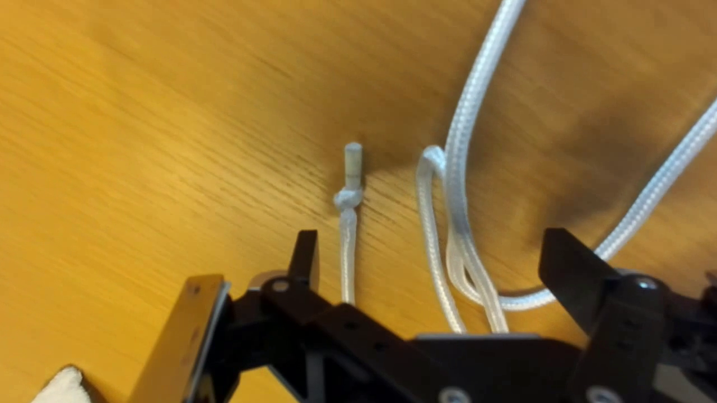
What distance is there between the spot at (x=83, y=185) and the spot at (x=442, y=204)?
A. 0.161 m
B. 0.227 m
A

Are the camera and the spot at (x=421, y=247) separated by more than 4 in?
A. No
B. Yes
B

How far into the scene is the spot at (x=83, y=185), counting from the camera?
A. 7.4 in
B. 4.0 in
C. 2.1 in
A

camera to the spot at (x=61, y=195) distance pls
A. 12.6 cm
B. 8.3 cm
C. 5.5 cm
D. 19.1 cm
D

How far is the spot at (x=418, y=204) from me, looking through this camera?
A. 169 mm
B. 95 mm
A

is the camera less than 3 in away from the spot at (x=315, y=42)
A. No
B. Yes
A

